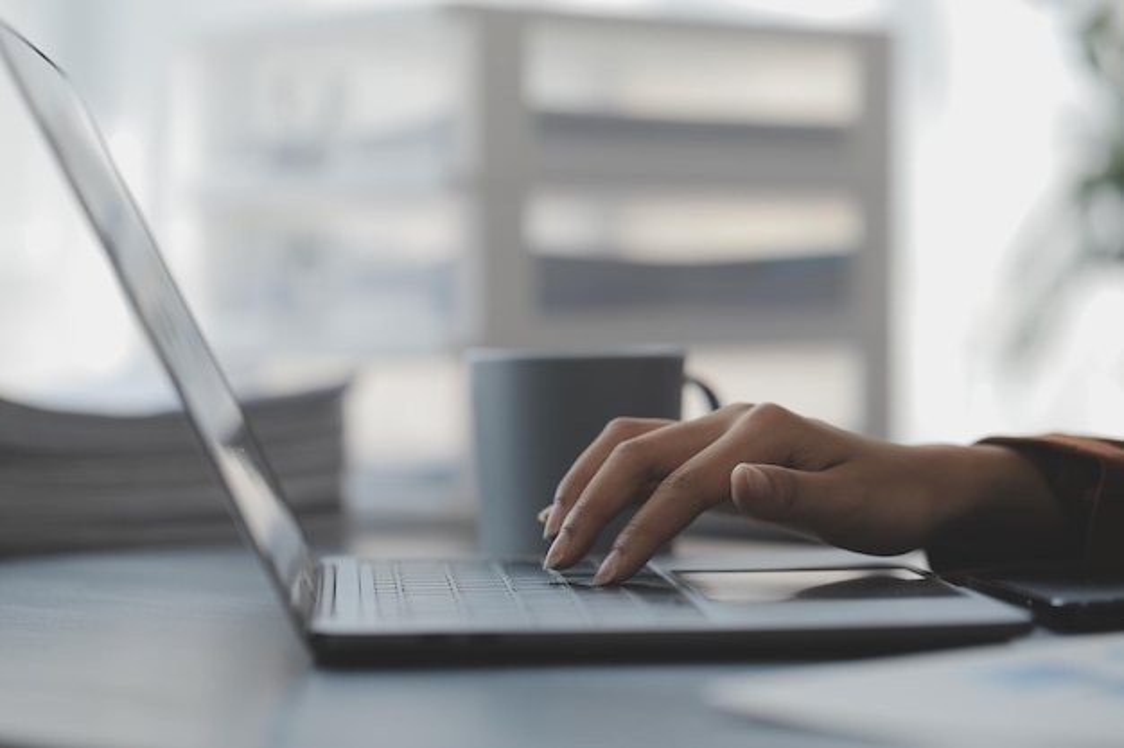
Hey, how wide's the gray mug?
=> 3.5 in
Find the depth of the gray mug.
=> 33.4 in
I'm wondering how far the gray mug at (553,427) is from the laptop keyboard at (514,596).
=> 6.3 in
